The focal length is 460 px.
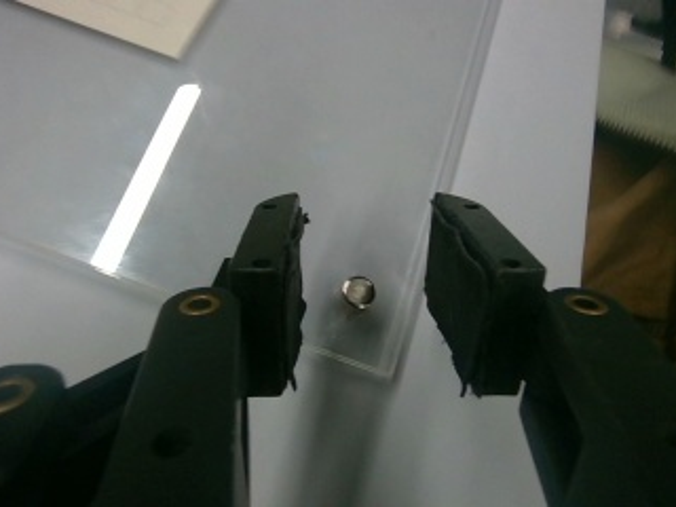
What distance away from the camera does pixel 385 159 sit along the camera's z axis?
0.14 m

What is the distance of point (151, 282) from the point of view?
118 millimetres

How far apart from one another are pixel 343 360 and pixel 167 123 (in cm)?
8.6

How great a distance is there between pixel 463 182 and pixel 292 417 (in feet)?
0.27

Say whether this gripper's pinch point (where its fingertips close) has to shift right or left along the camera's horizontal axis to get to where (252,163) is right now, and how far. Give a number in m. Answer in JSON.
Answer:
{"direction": "left", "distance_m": 0.029}

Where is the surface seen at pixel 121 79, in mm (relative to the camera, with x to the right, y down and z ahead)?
(-67, -54, 140)

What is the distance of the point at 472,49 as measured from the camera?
0.512ft

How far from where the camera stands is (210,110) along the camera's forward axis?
138mm

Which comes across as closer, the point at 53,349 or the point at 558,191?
the point at 53,349

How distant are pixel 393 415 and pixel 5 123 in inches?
5.29

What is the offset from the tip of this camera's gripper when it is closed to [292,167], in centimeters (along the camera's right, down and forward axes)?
(-1.7, -2.0, 2.5)

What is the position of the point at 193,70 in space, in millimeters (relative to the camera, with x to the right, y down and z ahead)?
(-45, -57, 142)

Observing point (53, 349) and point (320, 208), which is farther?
point (320, 208)

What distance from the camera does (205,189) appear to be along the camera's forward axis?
13.0 cm

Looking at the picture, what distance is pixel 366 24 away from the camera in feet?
0.51

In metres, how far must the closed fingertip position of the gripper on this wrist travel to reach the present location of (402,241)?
0.02

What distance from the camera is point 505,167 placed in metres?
0.14

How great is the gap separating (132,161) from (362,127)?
68 mm

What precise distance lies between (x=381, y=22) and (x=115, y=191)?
0.336 feet

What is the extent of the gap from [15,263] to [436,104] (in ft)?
0.42

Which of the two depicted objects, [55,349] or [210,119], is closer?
[55,349]

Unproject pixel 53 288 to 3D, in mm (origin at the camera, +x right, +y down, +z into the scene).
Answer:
(-71, 9, 113)

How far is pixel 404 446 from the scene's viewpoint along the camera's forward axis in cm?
10.9

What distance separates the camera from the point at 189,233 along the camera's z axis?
125mm

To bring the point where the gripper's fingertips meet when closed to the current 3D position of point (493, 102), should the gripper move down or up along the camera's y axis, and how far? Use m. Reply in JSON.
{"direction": "up", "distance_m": 0.044}
